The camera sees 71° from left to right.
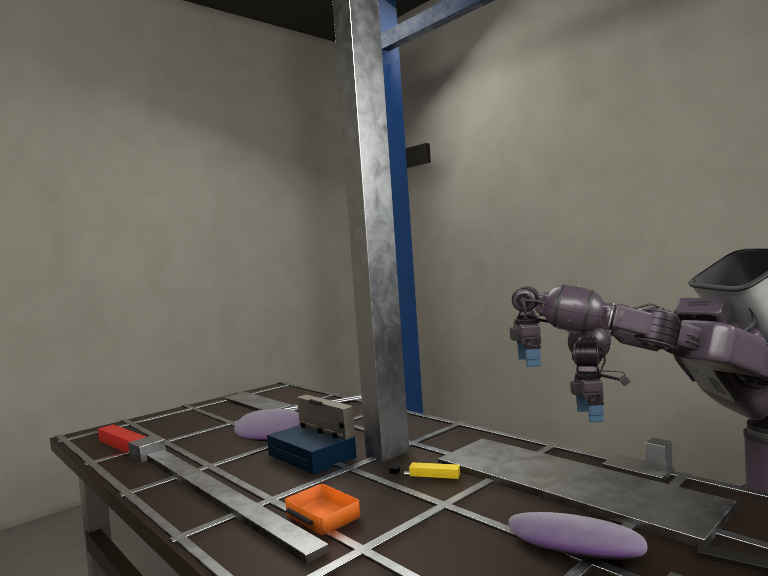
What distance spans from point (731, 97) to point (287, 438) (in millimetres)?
2853

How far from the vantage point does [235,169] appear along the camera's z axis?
4.315 metres

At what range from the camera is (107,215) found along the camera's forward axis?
367.4cm

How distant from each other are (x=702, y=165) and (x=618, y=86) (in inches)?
27.88

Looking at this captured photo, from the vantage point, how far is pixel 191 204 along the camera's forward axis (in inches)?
160.23

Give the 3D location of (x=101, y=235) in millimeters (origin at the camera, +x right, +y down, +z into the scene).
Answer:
(-1909, -355, 3648)

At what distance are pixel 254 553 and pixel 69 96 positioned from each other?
345.0 cm

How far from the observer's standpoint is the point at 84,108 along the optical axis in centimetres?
358.2

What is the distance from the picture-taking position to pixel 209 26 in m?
4.173

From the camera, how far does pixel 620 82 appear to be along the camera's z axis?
129.04 inches

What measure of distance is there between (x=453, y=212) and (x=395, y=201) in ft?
2.735

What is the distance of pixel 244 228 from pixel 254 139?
2.439ft

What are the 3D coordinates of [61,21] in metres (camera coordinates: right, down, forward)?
(-2.088, -1.725, 3.494)

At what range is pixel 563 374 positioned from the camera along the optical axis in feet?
12.256

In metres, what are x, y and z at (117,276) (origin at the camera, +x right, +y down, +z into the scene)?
(-1.834, -0.079, 3.715)

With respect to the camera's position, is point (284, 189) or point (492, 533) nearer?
point (492, 533)

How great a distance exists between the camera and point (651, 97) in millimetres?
3156

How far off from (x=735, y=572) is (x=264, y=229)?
3.982 m

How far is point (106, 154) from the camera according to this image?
144.56 inches

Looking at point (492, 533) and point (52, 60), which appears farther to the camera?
point (52, 60)

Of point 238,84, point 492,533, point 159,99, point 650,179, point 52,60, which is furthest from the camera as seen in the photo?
point 238,84

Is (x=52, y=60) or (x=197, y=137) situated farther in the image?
(x=197, y=137)

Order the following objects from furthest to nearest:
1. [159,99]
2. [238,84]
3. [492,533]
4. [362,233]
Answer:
[238,84] > [159,99] > [362,233] > [492,533]
